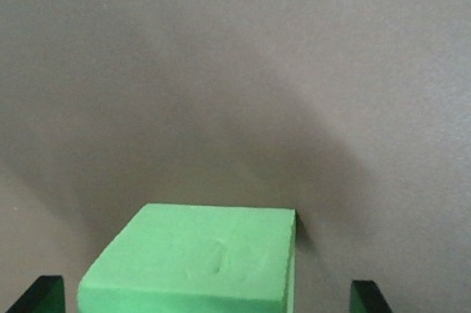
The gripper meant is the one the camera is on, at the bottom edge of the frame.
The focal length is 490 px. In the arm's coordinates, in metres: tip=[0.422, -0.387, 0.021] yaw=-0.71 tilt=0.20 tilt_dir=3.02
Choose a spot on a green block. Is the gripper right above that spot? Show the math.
Green block: pixel (196, 266)
Spot straight below the gripper: (208, 304)
Offset right in the image ≈ 0.003 m
Offset up in the image ≈ 0.026 m
Image right, in the arm's axes = (cos(yaw), sin(yaw)) = (cos(-0.71), sin(-0.71)) = (0.758, -0.652)
Image up, in the arm's axes = (-sin(yaw), cos(yaw)) = (0.652, 0.758)
Move = offset right × image right + offset up × image up = 0.003 × (0.758, -0.652) + 0.026 × (0.652, 0.758) = (0.019, 0.018) m
New position = tip + move = (0.422, -0.387) + (0.019, 0.018) = (0.441, -0.369) m
Distance to move = √(0.019² + 0.018²) = 0.026 m
Lined up (within 0.02 m)? 0.026 ≥ 0.02, so no
